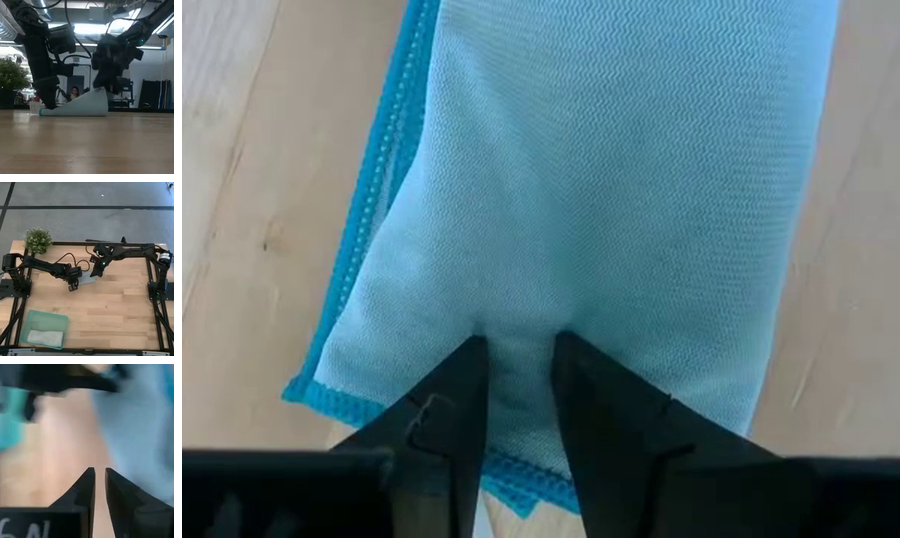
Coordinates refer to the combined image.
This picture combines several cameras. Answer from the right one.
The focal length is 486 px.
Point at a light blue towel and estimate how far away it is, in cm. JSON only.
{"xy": [599, 195], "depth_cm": 10.1}
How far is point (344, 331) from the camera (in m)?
0.110
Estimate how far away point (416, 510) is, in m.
0.038
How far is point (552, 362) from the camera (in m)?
0.105
